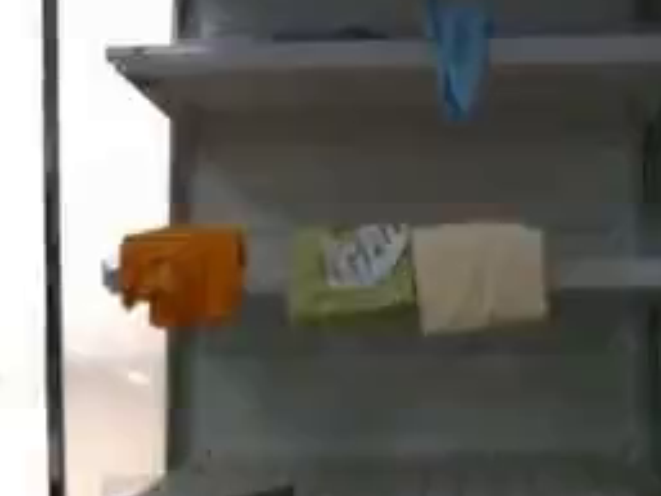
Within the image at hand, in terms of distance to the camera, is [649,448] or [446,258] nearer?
[446,258]

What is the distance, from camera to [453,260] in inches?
48.95

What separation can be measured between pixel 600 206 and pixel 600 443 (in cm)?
44.9

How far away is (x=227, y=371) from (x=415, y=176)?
521mm

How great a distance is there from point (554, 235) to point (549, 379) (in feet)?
0.904

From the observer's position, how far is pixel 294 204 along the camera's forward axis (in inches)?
66.85

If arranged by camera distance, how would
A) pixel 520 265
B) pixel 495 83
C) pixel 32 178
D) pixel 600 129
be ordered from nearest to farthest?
pixel 520 265
pixel 495 83
pixel 600 129
pixel 32 178

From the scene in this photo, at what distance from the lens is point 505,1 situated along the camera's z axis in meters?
1.677

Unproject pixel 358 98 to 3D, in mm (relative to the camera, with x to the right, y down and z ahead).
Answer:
(53, -255, 1506)

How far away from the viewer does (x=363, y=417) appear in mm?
1613

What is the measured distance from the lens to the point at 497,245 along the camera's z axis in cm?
124.1

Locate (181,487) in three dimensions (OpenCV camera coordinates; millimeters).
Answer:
(-246, 400, 1440)

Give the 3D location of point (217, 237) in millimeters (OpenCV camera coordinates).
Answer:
(-164, -13, 1314)

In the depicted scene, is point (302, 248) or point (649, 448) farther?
point (649, 448)

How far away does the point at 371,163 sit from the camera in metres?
1.676

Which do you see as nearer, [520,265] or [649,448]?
[520,265]

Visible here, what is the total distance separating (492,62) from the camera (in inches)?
50.80

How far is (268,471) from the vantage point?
4.956 ft

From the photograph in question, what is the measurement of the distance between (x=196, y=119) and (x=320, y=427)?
2.063ft

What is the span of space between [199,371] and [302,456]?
25.9cm

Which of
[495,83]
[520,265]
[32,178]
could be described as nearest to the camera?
[520,265]

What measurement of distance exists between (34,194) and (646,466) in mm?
1443

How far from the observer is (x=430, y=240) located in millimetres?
1260
